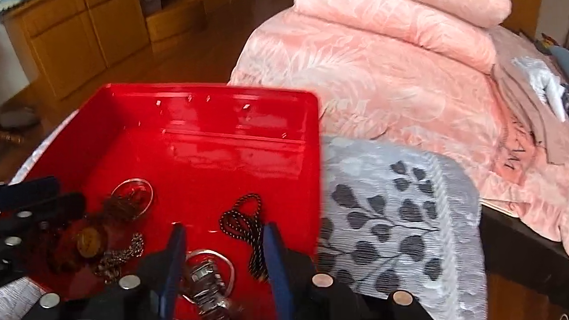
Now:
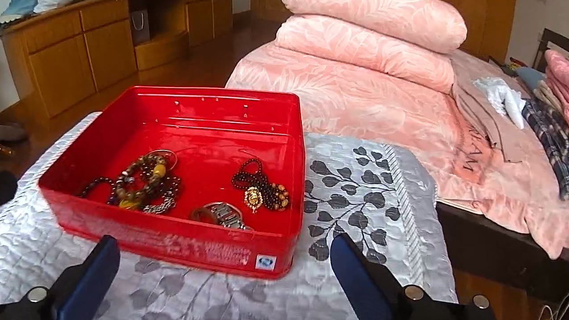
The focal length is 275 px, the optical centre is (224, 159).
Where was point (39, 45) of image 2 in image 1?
[41, 27]
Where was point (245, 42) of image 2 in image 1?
[265, 6]
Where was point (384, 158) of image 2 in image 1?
[428, 177]
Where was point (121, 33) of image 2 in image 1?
[129, 5]
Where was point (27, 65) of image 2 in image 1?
[30, 49]
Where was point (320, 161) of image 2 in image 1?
[345, 186]
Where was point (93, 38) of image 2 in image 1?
[99, 14]
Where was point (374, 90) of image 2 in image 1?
[409, 67]
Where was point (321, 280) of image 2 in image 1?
out of view
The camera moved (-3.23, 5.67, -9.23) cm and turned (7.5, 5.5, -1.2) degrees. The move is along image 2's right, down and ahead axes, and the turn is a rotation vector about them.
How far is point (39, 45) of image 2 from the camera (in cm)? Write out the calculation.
Same point in image 1: (41, 27)
Lens distortion: too large to triangulate
Depth by eye ≈ 113.3 cm
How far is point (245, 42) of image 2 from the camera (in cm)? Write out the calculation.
Same point in image 1: (265, 6)
Lens distortion: too large to triangulate
Depth by eye ≈ 249.0 cm
